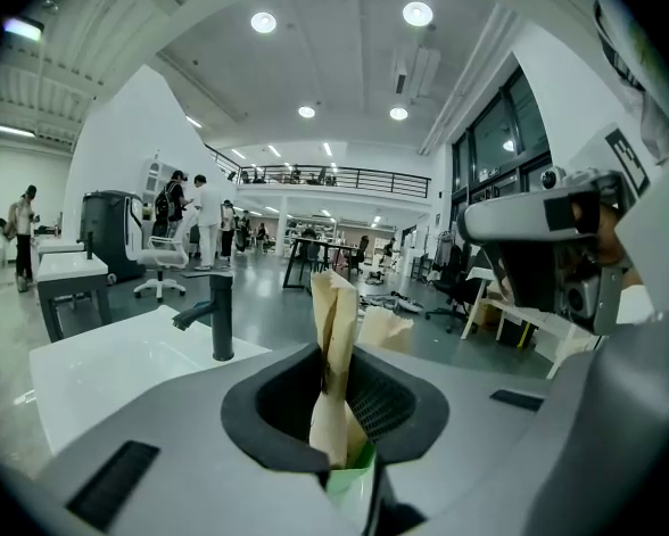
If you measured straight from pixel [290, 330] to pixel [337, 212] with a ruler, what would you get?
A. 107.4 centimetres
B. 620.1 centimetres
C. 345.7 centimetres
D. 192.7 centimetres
B
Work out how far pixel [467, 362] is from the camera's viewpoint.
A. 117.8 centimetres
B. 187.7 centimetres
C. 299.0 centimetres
A
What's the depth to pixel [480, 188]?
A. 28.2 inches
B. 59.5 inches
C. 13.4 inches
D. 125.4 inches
D
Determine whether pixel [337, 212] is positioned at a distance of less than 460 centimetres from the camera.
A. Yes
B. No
B
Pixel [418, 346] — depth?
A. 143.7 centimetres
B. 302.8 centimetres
A
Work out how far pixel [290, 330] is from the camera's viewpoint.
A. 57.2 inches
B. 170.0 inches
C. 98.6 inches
A
